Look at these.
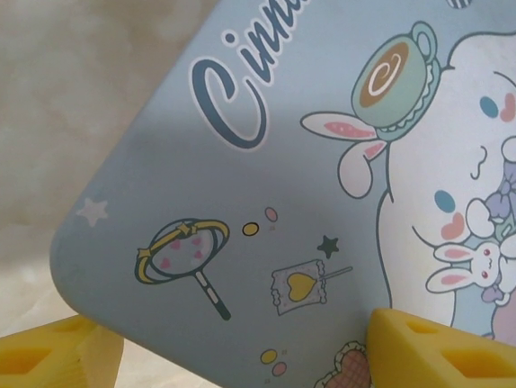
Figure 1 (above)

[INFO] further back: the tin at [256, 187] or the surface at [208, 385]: The surface at [208, 385].
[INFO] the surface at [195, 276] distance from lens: 7.6 centimetres.
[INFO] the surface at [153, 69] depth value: 15.0 centimetres.
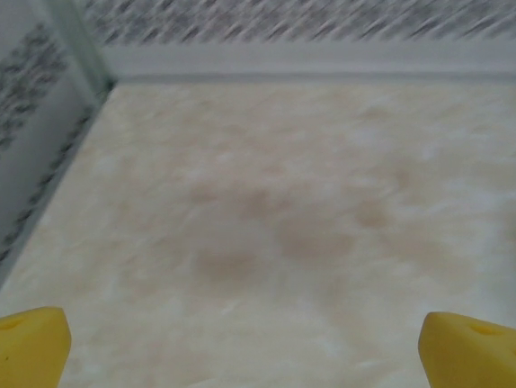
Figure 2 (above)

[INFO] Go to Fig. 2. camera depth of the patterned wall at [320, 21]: 44.6 centimetres.
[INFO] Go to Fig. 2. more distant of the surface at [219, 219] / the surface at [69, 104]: The surface at [69, 104].
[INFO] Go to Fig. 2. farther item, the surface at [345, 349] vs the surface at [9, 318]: The surface at [345, 349].
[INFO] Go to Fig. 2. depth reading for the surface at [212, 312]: 30.1 centimetres.
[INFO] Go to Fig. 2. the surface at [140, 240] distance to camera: 35.0 centimetres.
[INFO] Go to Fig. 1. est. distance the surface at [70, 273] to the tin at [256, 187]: 4.3 centimetres.
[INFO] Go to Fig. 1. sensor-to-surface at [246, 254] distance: 8.1 centimetres.
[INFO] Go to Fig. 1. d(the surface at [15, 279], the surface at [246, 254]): 10.3 centimetres.
